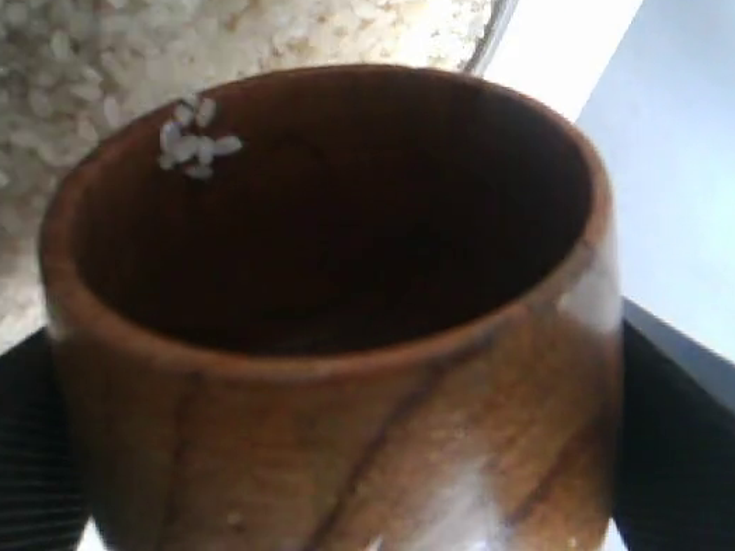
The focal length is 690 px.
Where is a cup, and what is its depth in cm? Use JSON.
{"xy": [341, 344], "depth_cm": 12.6}
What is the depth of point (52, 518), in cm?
8.7
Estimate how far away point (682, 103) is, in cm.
62.2
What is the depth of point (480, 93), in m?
0.107
